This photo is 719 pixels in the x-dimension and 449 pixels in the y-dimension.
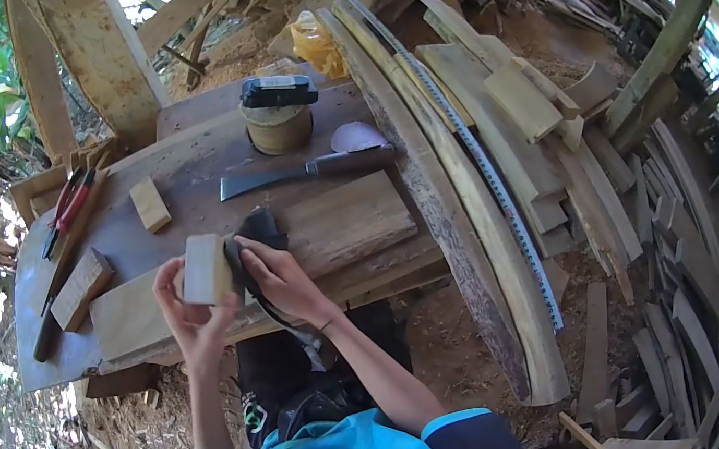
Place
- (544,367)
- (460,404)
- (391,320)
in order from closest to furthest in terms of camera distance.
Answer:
(544,367)
(391,320)
(460,404)

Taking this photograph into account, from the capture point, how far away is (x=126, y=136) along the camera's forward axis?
66.3 cm

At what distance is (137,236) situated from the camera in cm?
41.6

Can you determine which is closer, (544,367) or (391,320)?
(544,367)

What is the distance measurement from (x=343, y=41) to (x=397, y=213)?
39.6 centimetres

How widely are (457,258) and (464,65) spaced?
1.102 feet

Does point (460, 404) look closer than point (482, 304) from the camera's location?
No

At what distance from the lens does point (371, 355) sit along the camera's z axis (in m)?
0.333

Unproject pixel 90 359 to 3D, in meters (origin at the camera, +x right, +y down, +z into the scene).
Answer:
(-0.402, 0.206, 0.329)

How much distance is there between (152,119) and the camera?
0.667 meters

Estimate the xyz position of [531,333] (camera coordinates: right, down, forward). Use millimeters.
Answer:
(231, 135, 363)

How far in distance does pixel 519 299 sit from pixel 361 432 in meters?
0.259

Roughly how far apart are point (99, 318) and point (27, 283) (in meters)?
0.233

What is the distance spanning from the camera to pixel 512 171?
0.446 meters

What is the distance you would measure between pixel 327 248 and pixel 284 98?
0.218 m

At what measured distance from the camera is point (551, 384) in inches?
12.92

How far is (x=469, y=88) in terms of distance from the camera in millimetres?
485

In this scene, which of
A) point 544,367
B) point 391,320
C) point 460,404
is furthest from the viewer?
point 460,404

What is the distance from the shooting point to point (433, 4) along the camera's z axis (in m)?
0.640

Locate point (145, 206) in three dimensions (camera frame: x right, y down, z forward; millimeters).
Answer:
(-326, -32, 416)

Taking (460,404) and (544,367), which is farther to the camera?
(460,404)

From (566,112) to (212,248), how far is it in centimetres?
57.2

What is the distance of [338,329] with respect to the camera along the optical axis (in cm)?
33.5
